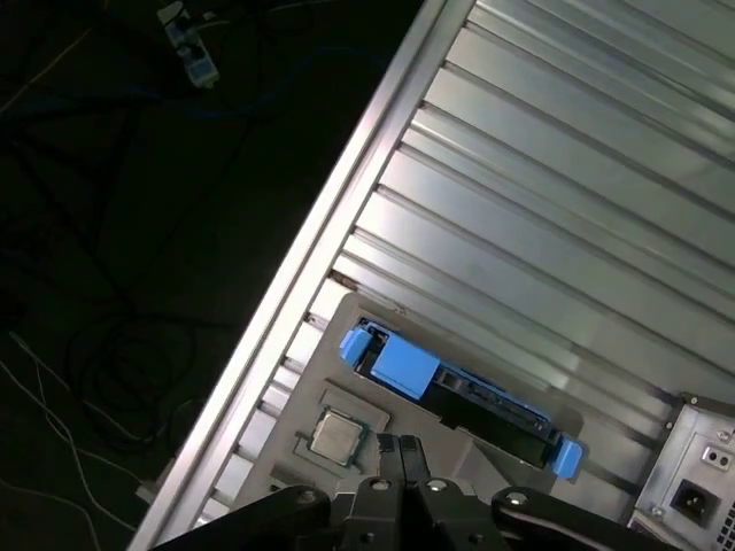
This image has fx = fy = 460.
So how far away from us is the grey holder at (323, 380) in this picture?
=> 35.0 cm, roughly.
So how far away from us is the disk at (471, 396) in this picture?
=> 21.3 cm, roughly.
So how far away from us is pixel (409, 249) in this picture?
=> 37.2 cm, roughly.
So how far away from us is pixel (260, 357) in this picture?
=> 36.6 cm, roughly.
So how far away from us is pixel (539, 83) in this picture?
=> 38.1 cm, roughly.
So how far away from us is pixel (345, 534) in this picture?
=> 9.0 cm, roughly.
